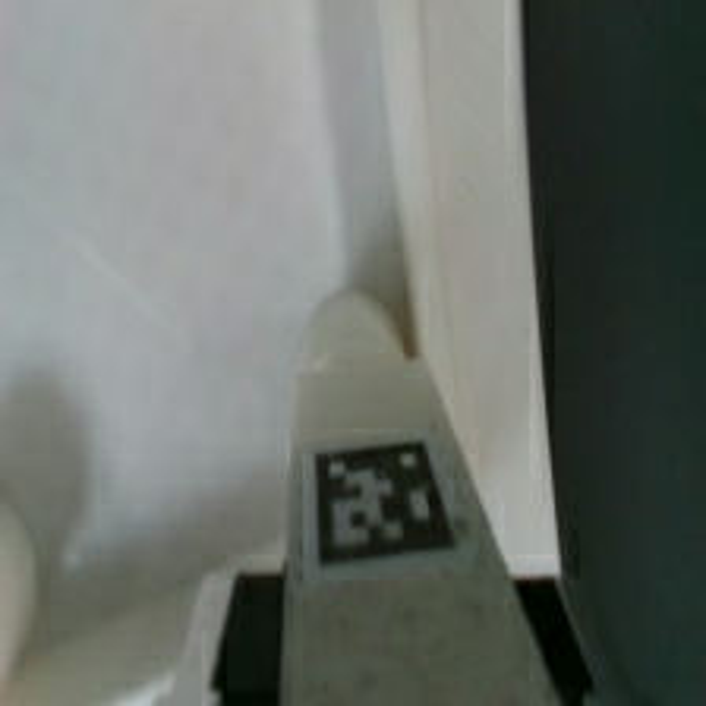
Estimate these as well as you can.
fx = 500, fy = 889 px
[request] Tell me the distance between pixel column 433, row 55 and pixel column 509, row 408. In inches, please. Roughly is fine. Spell it out.
[reply] two inches
[request] Looking at this photo, what's the depth of pixel column 33, row 137? In inches, please. Roughly is fine. Spell it out.
[reply] five inches
[request] I need to know which of pixel column 219, row 540 and pixel column 433, row 55 is farther from the camera.
[reply] pixel column 219, row 540
[request] how far is it pixel column 33, row 490 to pixel column 219, row 540
In inches, please. Roughly is fine. Spell it out.
[reply] two inches
[request] Does pixel column 48, row 480 sit beyond the 4 inches mark from the camera? True or false?
[reply] true
